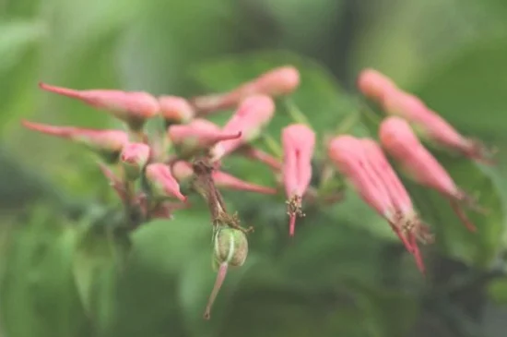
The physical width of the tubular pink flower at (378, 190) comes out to 6 millimetres.
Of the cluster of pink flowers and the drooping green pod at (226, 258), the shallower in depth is the drooping green pod.
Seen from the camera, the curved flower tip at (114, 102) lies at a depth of 232 millimetres.
